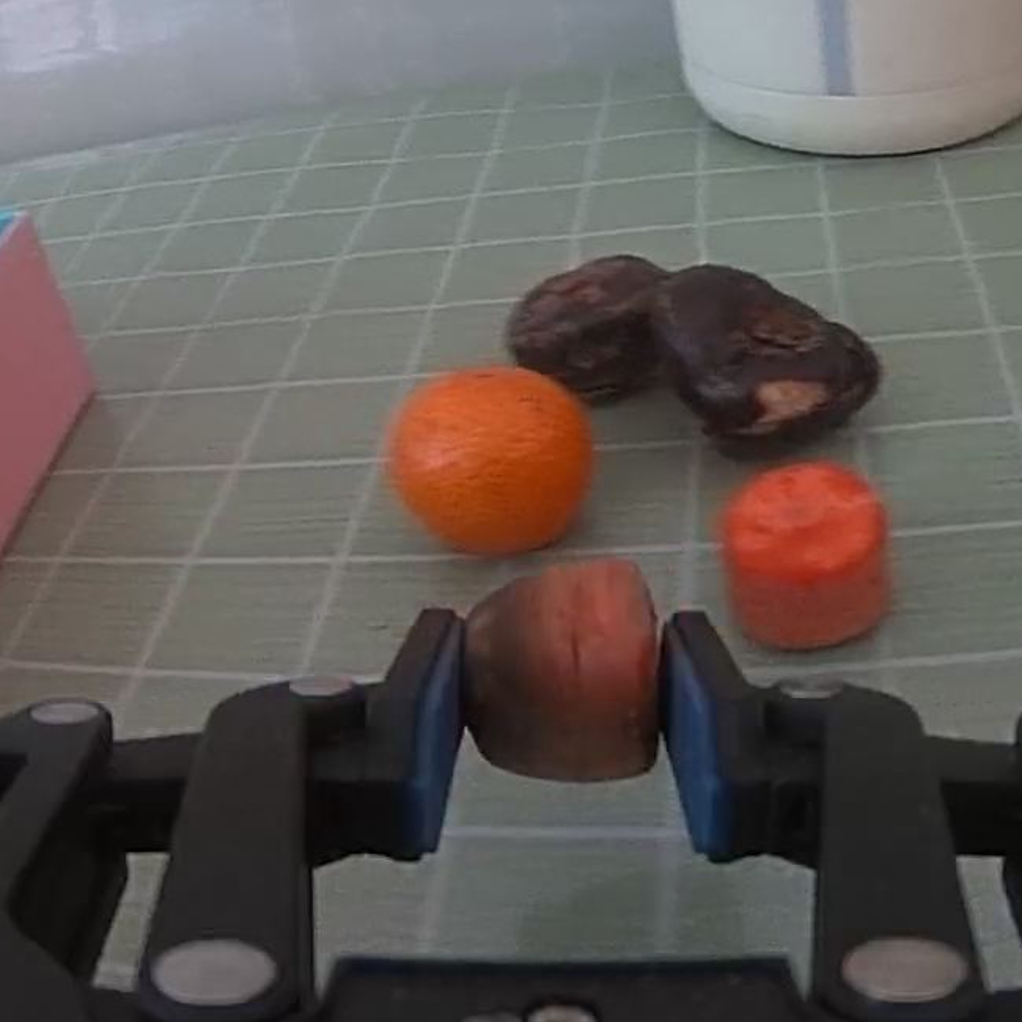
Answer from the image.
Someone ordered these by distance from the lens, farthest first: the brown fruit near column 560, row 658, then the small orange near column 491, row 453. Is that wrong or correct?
wrong

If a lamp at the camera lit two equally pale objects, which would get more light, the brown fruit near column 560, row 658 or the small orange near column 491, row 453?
the brown fruit

